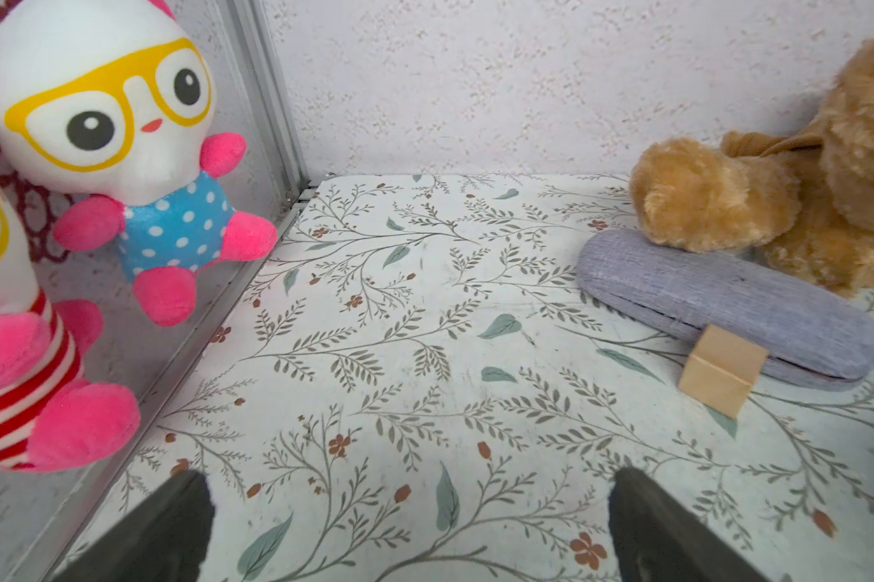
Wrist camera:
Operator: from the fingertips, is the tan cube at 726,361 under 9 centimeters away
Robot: No.
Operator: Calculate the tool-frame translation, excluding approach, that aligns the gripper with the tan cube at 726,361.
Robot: Right: 15.7 centimeters, down: 5.9 centimeters.
